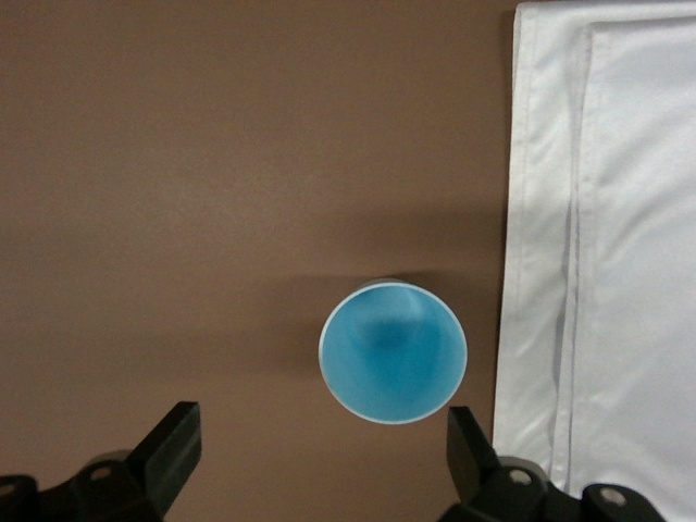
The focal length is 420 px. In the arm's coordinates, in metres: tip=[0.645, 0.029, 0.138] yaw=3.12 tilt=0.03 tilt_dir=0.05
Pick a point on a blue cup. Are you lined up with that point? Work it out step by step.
Blue cup: at (392, 352)
Spot straight below the gripper: (338, 358)
Gap right in the picture ≈ 0.034 m
Gap up in the picture ≈ -0.013 m
Picture right, in the arm's axes = (cos(yaw), sin(yaw)) = (cos(3.12), sin(3.12)) = (-1.000, 0.022)
Picture up, in the arm's axes = (-sin(yaw), cos(yaw)) = (-0.022, -1.000)
Move = gap right * picture right + gap up * picture up = 0.034 * (-1.000, 0.022) + (-0.013) * (-0.022, -1.000) = (-0.034, 0.014) m
Goal = tip + move = (0.645, 0.029) + (-0.034, 0.014) = (0.611, 0.043) m
Length of the move = sqrt((-0.034)^2 + 0.014^2) = 0.037 m
Lined up (within 0.02 m)? 0.037 >= 0.02, so no
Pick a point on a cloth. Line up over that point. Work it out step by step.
Cloth: at (620, 250)
Spot straight below the gripper: (338, 358)
Gap right in the picture ≈ 0.191 m
Gap up in the picture ≈ 0.057 m
Picture right, in the arm's axes = (cos(yaw), sin(yaw)) = (cos(3.12), sin(3.12)) = (-1.000, 0.022)
Picture up, in the arm's axes = (-sin(yaw), cos(yaw)) = (-0.022, -1.000)
Move = gap right * picture right + gap up * picture up = 0.191 * (-1.000, 0.022) + 0.057 * (-0.022, -1.000) = (-0.192, -0.053) m
Goal = tip + move = (0.645, 0.029) + (-0.192, -0.053) = (0.453, -0.024) m
Length of the move = sqrt((-0.192)^2 + (-0.053)^2) = 0.199 m
Lined up to begin with (within 0.02 m)? 0.199 >= 0.02, so no
